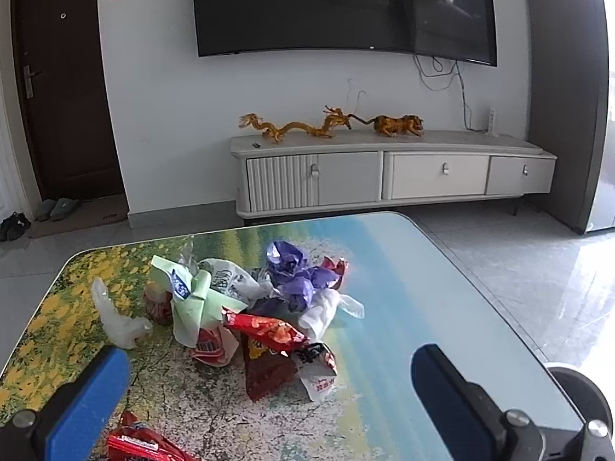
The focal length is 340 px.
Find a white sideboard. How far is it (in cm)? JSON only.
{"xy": [352, 169], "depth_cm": 136.8}
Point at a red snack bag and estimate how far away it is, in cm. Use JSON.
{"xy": [276, 334], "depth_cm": 27.1}
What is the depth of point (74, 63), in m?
1.756
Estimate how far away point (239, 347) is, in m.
0.321
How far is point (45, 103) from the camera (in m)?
1.865
